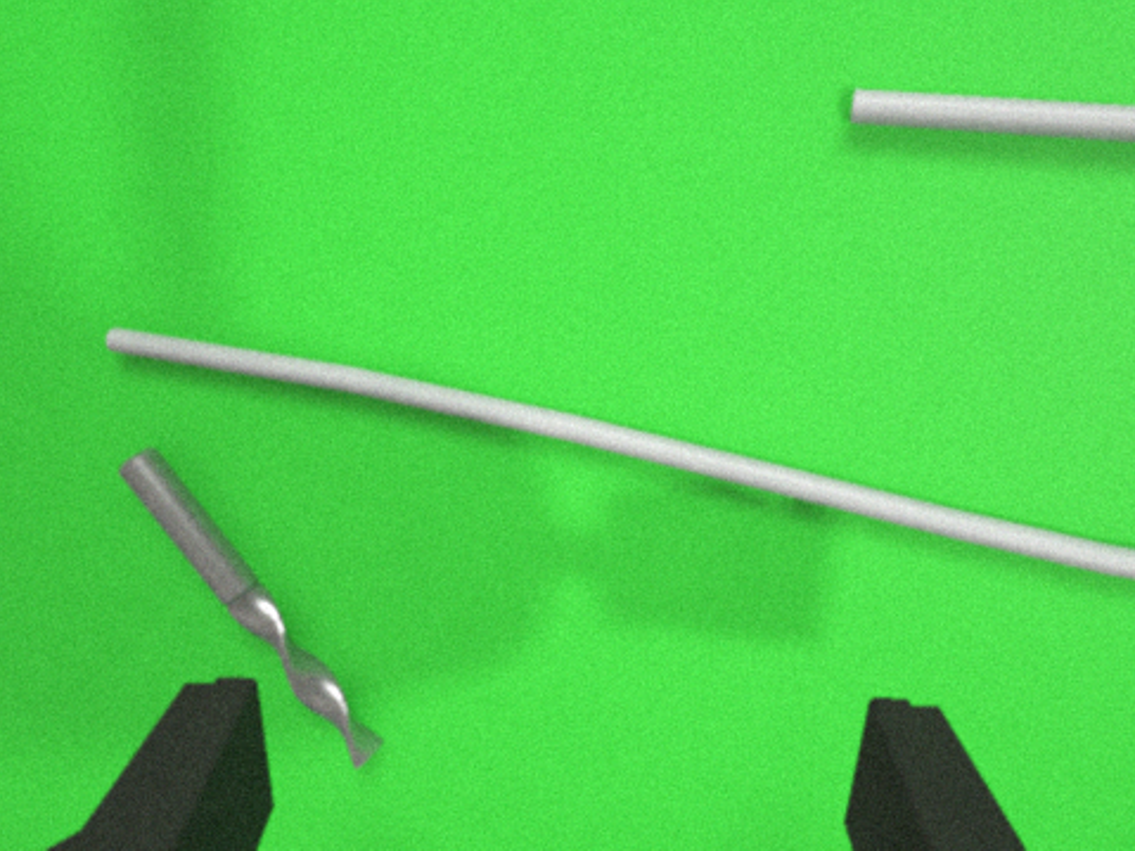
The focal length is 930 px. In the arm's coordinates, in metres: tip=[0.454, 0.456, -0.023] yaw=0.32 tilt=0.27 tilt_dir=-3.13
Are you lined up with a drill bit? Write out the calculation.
Drill bit: at (242, 593)
Spot straight below the gripper: (657, 532)
Error right in the image: about -0.096 m
Error up in the image: about -0.028 m
Image right, in the arm's axes = (cos(yaw), sin(yaw)) = (cos(0.32), sin(0.32)) = (0.949, 0.315)
Image up, in the arm's axes = (-sin(yaw), cos(yaw)) = (-0.315, 0.949)
Move = error right * image right + error up * image up = -0.096 * (0.949, 0.315) + (-0.028) * (-0.315, 0.949) = (-0.082, -0.057) m
Target = tip + move = (0.454, 0.456) + (-0.082, -0.057) = (0.372, 0.399) m
Distance to move = sqrt((-0.082)^2 + (-0.057)^2) = 0.100 m
Lined up (within 0.02 m)? 0.100 >= 0.02, so no
